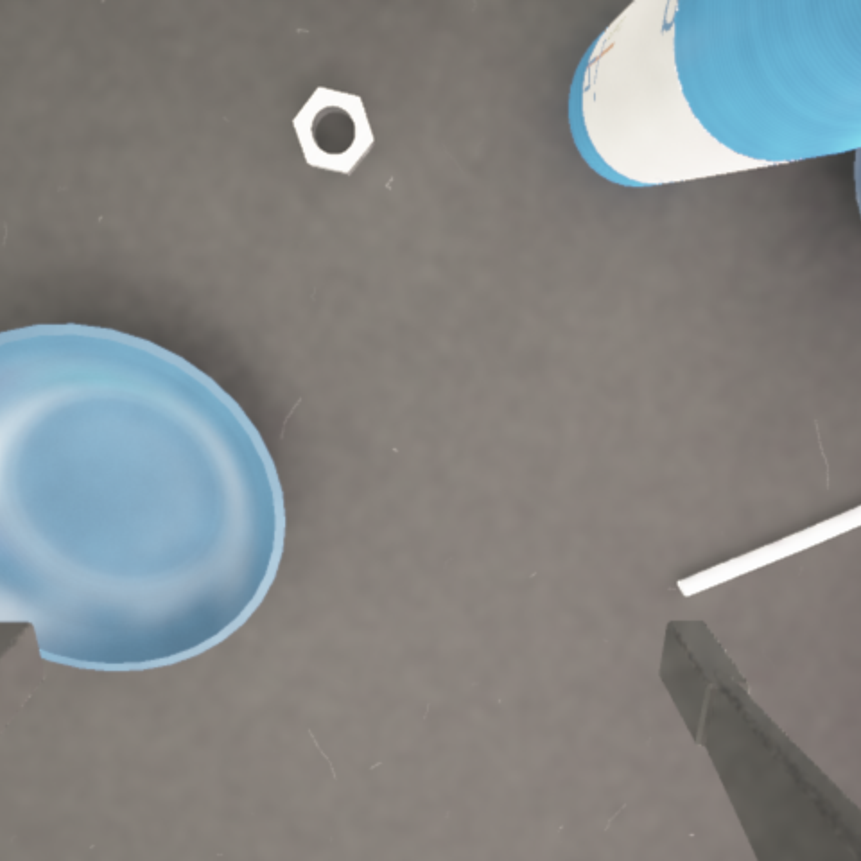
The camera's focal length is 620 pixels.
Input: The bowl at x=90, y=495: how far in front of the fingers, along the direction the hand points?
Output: That'd be 104 mm.
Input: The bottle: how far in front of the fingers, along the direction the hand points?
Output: That'd be 21 mm.
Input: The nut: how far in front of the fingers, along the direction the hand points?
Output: That'd be 102 mm.
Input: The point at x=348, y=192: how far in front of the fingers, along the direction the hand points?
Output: That'd be 111 mm.
